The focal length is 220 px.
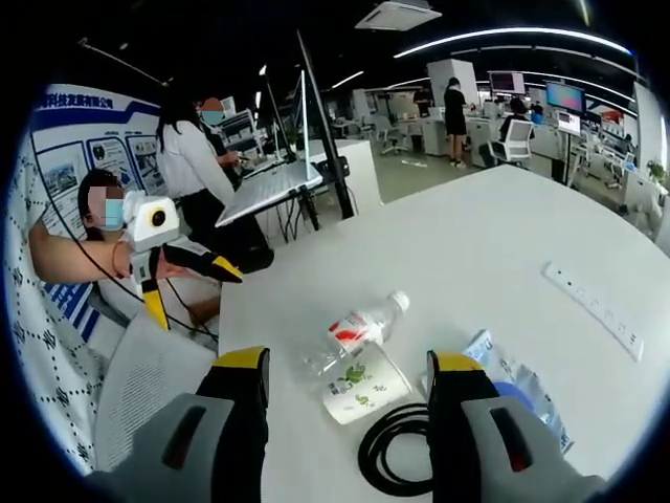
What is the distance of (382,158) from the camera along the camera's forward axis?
417.1 centimetres

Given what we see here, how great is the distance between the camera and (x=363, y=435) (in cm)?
18.5

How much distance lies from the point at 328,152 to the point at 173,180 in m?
0.870

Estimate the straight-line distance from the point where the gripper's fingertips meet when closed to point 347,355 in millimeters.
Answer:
118

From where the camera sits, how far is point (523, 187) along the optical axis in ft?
1.818

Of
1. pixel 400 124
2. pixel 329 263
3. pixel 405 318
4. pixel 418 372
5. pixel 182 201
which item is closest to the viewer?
pixel 418 372

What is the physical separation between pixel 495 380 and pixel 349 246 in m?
0.389

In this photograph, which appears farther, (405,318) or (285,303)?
(285,303)

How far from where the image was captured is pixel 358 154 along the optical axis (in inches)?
69.58

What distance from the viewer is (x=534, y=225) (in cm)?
39.0

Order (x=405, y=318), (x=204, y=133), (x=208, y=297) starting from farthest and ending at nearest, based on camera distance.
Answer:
(x=204, y=133) > (x=208, y=297) > (x=405, y=318)

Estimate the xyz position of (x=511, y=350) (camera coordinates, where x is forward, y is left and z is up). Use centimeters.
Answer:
(21.0, -21.8, -12.6)

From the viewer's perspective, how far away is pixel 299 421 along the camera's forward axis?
0.688 feet

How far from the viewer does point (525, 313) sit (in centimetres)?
24.3

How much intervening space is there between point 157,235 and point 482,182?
0.864 metres

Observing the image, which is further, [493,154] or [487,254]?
[493,154]

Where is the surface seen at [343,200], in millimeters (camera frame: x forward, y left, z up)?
(656, 6, 163)

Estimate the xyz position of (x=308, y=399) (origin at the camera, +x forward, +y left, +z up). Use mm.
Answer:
(234, 48, -184)

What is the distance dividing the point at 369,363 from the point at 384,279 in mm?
199

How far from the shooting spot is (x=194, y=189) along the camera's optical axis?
2.837ft

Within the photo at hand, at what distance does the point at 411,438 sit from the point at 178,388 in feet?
1.073

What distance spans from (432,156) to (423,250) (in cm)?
411.3

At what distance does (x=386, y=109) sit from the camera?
4.449 m

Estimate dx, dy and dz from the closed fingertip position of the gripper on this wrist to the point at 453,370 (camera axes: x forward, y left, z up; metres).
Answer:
(-0.048, -0.036, 0.004)

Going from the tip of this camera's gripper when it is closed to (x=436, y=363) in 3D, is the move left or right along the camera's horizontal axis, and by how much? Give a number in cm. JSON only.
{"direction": "right", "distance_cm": 3.0}

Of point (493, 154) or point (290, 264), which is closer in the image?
point (290, 264)

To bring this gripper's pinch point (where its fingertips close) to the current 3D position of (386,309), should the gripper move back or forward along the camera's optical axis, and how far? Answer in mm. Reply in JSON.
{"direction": "forward", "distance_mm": 152}
